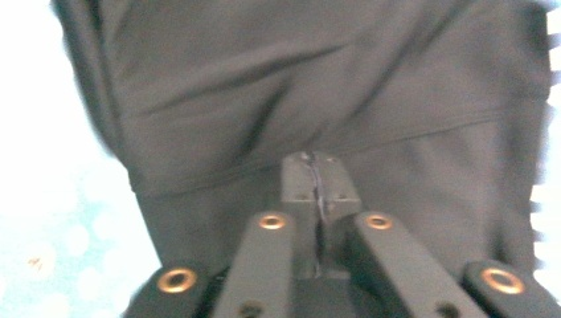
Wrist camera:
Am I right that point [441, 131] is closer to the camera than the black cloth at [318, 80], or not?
No.
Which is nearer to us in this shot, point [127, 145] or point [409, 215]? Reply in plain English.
Point [127, 145] is in front.
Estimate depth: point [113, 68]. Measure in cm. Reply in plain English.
Looks like 11 centimetres.
